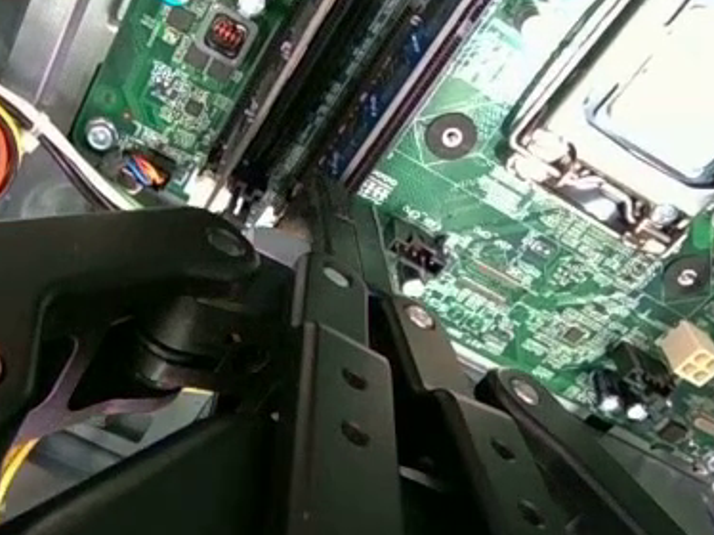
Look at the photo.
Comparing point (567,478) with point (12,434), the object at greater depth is point (567,478).
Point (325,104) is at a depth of 0.173 m.
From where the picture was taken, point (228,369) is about 0.114 m away.
